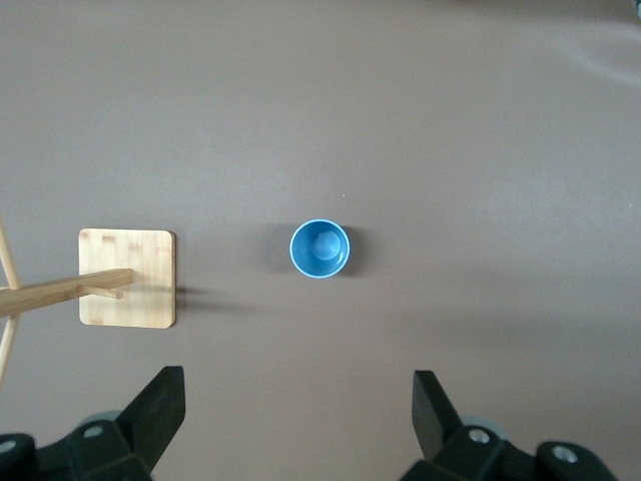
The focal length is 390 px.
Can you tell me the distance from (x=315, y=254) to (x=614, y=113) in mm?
495

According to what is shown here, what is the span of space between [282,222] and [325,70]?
246mm

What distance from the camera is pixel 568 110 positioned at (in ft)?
1.899

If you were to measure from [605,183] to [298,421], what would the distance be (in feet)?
1.976

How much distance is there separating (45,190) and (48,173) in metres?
0.029

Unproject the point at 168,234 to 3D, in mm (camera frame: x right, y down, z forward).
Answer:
(-248, -16, 621)

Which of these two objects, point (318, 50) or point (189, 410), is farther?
point (189, 410)

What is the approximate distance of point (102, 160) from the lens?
632 mm

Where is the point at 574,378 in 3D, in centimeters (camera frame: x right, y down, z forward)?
(38.9, 20.7, 59.7)

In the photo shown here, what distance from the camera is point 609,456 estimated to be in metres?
0.598

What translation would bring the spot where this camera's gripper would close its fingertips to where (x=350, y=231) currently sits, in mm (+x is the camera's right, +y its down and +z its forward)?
(52, -82, 445)

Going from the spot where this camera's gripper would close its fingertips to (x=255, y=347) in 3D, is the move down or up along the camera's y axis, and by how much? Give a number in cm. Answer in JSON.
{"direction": "down", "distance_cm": 10.4}

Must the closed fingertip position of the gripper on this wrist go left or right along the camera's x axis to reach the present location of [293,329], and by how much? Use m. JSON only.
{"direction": "left", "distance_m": 0.037}

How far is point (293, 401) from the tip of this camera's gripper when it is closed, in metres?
0.504

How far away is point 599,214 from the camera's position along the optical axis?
583mm

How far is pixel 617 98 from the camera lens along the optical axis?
574 mm

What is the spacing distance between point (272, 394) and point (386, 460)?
8.32 inches

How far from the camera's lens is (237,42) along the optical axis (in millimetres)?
608

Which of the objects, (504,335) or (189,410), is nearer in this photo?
(504,335)

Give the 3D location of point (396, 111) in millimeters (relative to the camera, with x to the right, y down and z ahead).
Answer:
(112, -205, 596)

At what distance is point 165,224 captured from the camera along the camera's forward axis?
2.066ft

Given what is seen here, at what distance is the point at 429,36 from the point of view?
588 millimetres

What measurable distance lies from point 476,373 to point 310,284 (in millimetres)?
295

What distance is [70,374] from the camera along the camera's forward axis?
2.144 feet
